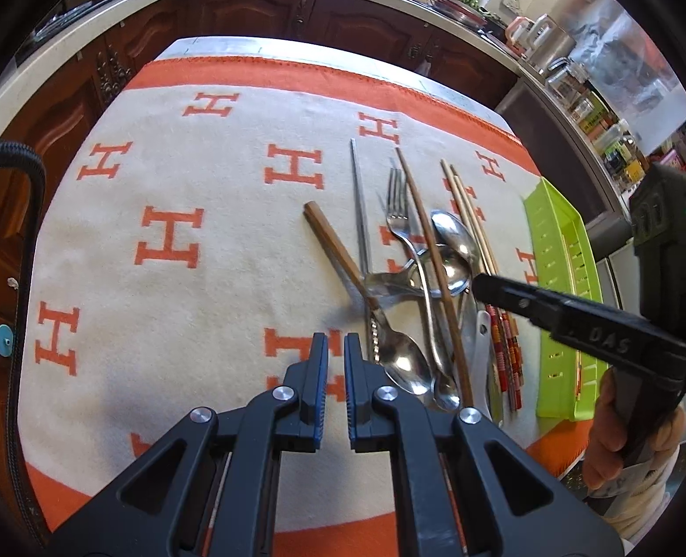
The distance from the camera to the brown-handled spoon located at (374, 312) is 0.17 m.
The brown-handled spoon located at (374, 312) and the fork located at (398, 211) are 0.09 m apart.
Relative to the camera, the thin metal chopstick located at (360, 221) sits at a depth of 0.20 m.
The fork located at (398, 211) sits 0.21 m from the camera.
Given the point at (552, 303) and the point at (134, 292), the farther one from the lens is the point at (134, 292).
